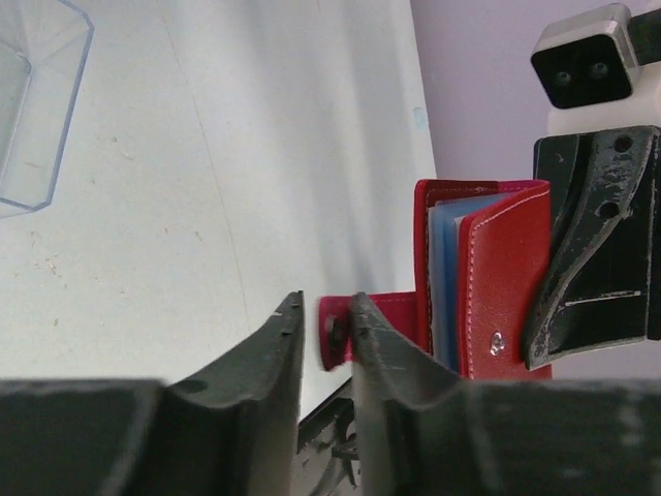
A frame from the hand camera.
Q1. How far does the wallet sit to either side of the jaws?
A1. 49 mm to the right

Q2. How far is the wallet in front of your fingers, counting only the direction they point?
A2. 16 mm

